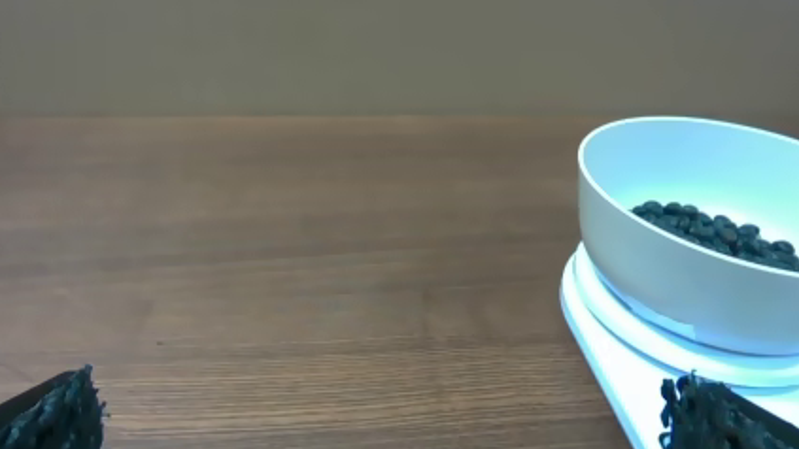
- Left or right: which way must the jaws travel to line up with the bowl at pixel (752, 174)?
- Right
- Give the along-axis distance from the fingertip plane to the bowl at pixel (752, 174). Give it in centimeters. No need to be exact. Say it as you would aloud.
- Twenty-eight centimetres
